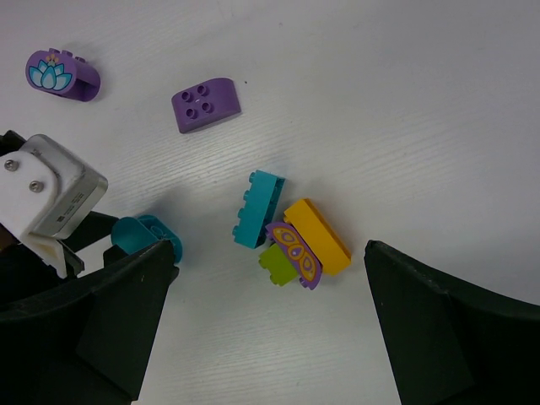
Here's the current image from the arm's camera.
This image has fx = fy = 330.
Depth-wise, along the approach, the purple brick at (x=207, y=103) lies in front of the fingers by 6.8 in.
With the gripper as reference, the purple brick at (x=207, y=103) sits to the left.
